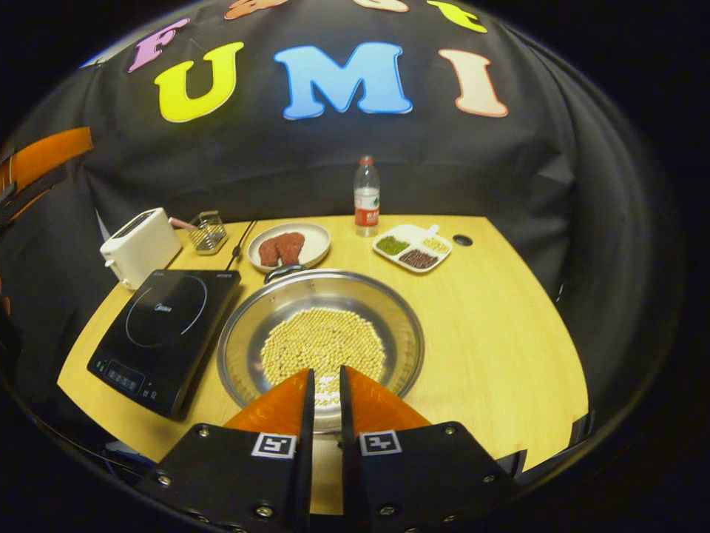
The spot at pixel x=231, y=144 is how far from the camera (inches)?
21.3 inches
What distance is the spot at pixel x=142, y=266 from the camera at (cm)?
40.8 centimeters
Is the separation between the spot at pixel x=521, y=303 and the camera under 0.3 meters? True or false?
false
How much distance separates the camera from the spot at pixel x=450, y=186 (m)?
0.636 meters
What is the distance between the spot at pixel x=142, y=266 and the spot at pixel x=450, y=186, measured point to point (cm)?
87.9 centimeters
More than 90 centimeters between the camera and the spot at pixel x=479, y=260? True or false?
false
